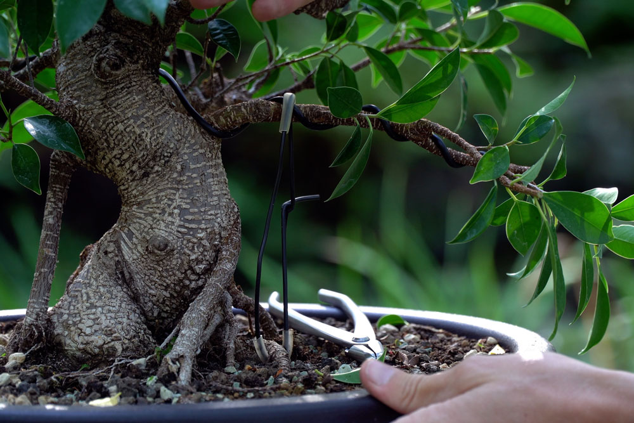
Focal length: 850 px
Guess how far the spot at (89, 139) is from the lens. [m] Its depth is about 0.601 metres.
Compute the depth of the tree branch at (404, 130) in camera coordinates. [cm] 61.2 centimetres or so.
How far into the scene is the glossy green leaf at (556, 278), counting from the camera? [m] I'd estimate 0.550 metres.
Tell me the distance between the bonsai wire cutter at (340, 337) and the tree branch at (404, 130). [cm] About 16.4 centimetres.
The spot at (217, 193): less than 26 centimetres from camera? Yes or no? No.
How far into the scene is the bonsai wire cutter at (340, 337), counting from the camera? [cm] About 64.7 centimetres.
